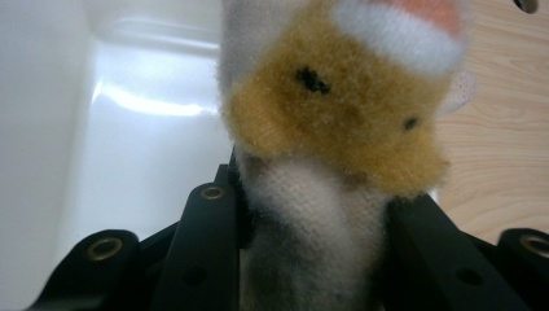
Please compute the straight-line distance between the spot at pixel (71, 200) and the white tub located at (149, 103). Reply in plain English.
Somewhere around 8.4 centimeters.

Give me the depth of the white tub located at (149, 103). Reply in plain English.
Close to 21.0 centimeters.

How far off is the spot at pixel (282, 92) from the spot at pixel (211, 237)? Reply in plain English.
Roughly 3.6 centimeters.

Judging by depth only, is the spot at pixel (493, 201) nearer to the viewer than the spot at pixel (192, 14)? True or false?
false

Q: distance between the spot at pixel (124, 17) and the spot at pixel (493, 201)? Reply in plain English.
Straight line: 37.2 centimeters.

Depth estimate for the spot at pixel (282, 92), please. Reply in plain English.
The depth is 6.4 centimeters.

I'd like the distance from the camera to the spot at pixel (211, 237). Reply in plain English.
The camera is 6.1 centimeters from the spot at pixel (211, 237).

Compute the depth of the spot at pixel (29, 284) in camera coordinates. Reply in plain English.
Roughly 17.1 centimeters.

